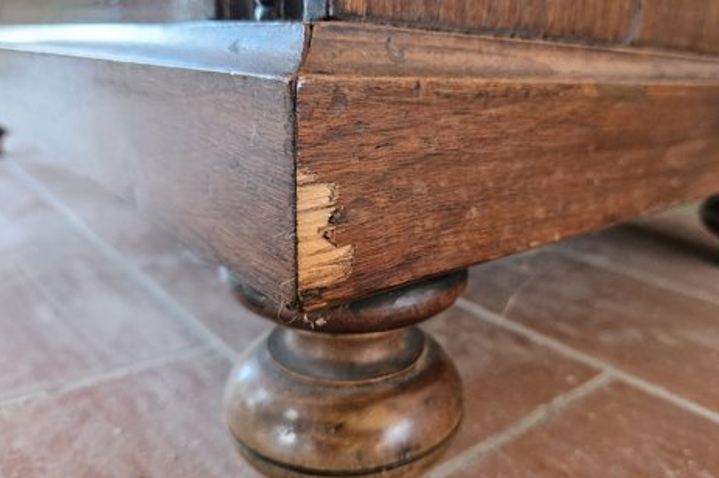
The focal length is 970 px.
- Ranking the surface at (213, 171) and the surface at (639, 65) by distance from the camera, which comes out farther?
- the surface at (639, 65)
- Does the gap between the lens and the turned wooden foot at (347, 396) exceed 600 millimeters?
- no
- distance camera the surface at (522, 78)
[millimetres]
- 391 millimeters
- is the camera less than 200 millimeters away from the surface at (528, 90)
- no
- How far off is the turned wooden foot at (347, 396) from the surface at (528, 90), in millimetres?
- 149 millimeters
